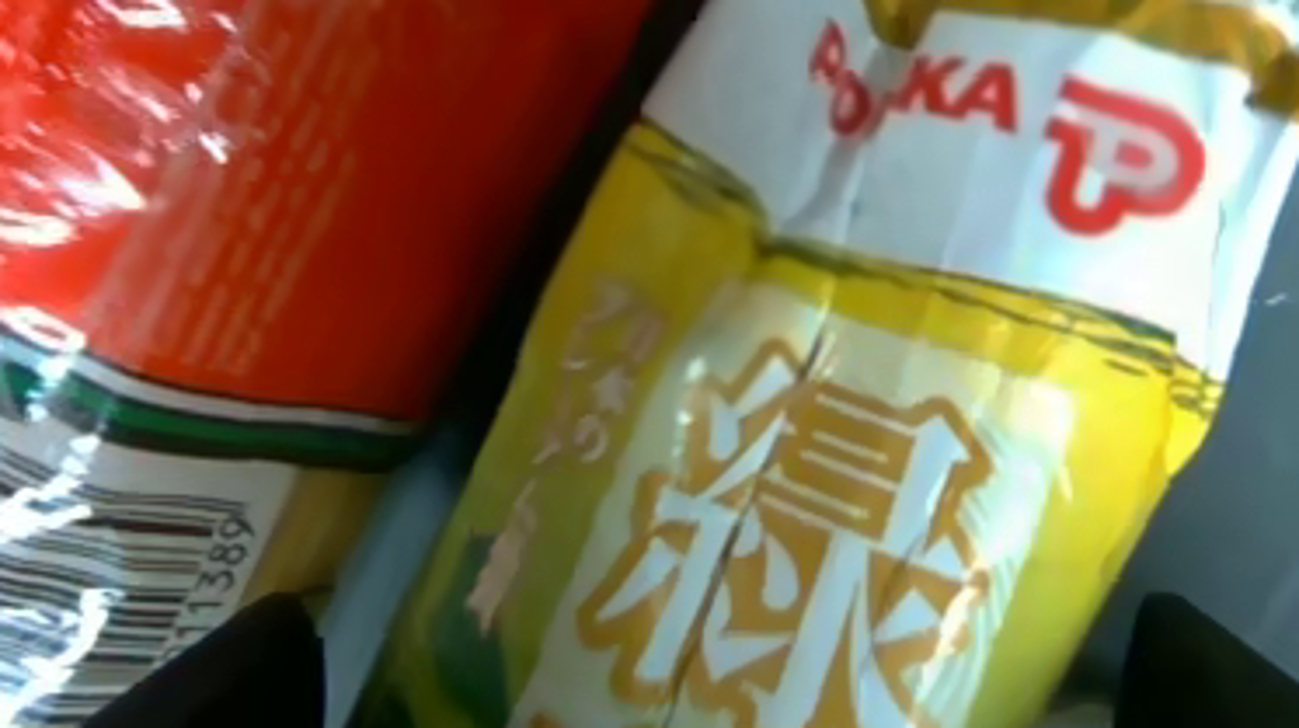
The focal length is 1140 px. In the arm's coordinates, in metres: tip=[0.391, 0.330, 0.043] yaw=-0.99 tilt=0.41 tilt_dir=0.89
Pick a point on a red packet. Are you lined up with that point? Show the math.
Red packet: at (36, 85)
Where the gripper would land: (690, 660)
Gap right in the image ≈ -0.047 m
Gap up in the image ≈ 0.047 m
Image right, in the arm's axes = (cos(yaw), sin(yaw)) = (cos(-0.99), sin(-0.99)) = (0.549, -0.836)
Image up, in the arm's axes = (-sin(yaw), cos(yaw)) = (0.836, 0.549)
Move = gap right × image right + gap up × image up = -0.047 × (0.549, -0.836) + 0.047 × (0.836, 0.549) = (0.013, 0.065) m
Goal = tip + move = (0.391, 0.330) + (0.013, 0.065) = (0.404, 0.395) m
Length of the move = √(0.013² + 0.065²) = 0.066 m
Lined up (within 0.02 m)? 0.066 ≥ 0.02, so no
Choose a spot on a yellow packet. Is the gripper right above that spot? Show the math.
Yellow packet: at (872, 503)
Where the gripper would land: (690, 660)
Gap right in the image ≈ 0.013 m
Gap up in the image ≈ 0.022 m
Image right, in the arm's axes = (cos(yaw), sin(yaw)) = (cos(-0.99), sin(-0.99)) = (0.549, -0.836)
Image up, in the arm's axes = (-sin(yaw), cos(yaw)) = (0.836, 0.549)
Move = gap right × image right + gap up × image up = 0.013 × (0.549, -0.836) + 0.022 × (0.836, 0.549) = (0.026, 0.001) m
Goal = tip + move = (0.391, 0.330) + (0.026, 0.001) = (0.417, 0.331) m
Length of the move = √(0.026² + 0.001²) = 0.026 m
Lined up (within 0.02 m)? 0.026 ≥ 0.02, so no
